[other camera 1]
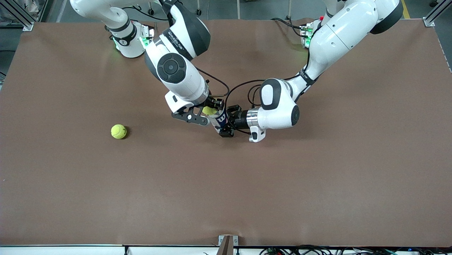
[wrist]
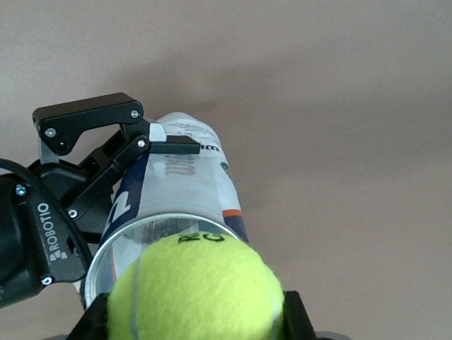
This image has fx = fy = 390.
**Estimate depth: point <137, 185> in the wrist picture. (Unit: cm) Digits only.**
20.0

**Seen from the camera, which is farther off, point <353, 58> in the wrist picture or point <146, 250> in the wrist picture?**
point <353, 58> in the wrist picture

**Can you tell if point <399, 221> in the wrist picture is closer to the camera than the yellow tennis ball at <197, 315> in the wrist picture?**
no

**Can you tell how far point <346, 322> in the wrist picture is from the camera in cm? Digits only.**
46.2

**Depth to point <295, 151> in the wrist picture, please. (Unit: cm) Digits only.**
39.5

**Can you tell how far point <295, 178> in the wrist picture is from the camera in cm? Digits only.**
40.5

